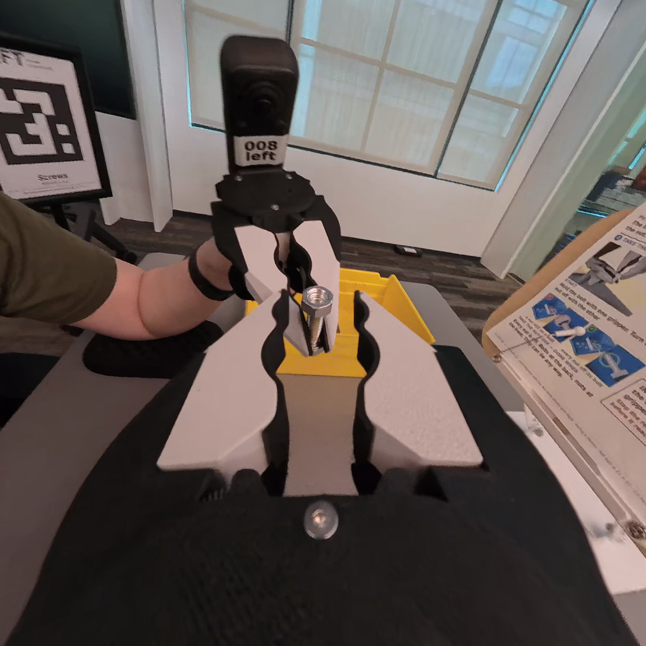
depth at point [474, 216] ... 3098 millimetres
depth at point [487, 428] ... 70 millimetres
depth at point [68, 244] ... 334 millimetres
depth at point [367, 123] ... 2512 millimetres
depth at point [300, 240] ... 204 millimetres
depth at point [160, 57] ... 2036 millimetres
